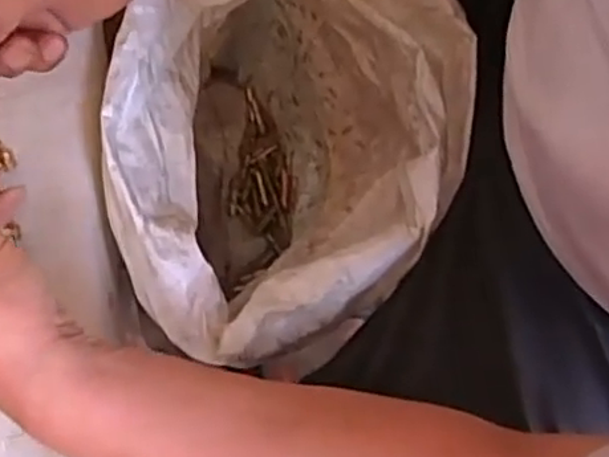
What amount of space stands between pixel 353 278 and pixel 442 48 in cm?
18.9

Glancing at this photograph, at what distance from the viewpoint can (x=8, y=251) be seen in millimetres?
341

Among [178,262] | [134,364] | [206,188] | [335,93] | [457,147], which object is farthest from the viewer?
[206,188]

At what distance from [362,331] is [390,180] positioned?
0.16m

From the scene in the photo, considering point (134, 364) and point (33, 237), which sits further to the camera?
point (33, 237)

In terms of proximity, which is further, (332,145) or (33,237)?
(332,145)

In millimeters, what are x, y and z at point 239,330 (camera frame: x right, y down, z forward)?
(-39, 60, 463)

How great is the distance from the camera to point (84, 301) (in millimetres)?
477

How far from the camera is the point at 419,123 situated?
1.783ft

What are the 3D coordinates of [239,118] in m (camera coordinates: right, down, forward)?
(-0.078, -0.133, 0.906)

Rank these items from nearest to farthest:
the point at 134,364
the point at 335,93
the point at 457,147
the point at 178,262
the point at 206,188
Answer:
the point at 134,364
the point at 178,262
the point at 457,147
the point at 335,93
the point at 206,188

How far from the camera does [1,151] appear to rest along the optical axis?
475 millimetres

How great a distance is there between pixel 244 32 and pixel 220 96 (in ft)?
0.29

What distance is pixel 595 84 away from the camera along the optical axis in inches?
14.04

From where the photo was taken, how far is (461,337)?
48.9cm

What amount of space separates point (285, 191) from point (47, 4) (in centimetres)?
50.4

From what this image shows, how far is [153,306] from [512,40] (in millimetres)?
267

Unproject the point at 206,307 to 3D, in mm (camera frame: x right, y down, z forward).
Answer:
(-60, 47, 464)

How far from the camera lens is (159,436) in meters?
0.34

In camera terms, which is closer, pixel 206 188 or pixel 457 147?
pixel 457 147

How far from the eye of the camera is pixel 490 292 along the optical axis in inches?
19.11

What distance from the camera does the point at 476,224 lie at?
50.0cm

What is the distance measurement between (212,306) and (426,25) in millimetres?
259
